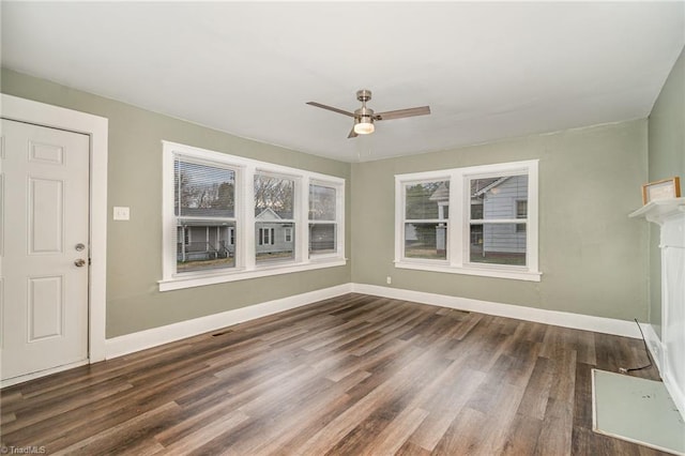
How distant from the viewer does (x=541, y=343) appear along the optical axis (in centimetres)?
363

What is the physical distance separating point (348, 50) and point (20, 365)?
3.71 m

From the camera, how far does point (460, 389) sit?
2.61 meters

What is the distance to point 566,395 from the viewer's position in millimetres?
2518

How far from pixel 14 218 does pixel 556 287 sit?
19.5 ft

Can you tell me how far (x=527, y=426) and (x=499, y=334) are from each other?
1900mm

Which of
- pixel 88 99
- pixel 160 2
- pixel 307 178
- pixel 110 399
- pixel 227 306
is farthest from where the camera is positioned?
pixel 307 178

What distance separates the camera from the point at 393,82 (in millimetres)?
2803

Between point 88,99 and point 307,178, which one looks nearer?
point 88,99

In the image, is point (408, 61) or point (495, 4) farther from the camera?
point (408, 61)

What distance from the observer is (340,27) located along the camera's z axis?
80.0 inches

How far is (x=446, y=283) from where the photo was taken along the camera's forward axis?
5.20 m

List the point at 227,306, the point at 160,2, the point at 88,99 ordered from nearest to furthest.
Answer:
the point at 160,2
the point at 88,99
the point at 227,306

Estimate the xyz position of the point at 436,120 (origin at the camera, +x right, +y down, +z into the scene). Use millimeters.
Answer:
(1120, -1286, 3770)

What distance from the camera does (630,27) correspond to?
204cm

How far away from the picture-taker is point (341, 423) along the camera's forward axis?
214 cm

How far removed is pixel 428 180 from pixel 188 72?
3.99 meters

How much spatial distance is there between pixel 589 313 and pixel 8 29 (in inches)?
244

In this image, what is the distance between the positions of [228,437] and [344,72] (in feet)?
9.12

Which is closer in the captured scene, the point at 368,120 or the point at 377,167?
the point at 368,120

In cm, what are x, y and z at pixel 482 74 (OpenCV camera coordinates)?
(118, -129, 265)

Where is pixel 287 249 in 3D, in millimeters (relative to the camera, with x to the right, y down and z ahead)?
(-913, 364, 5223)

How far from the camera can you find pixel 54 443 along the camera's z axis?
193 centimetres
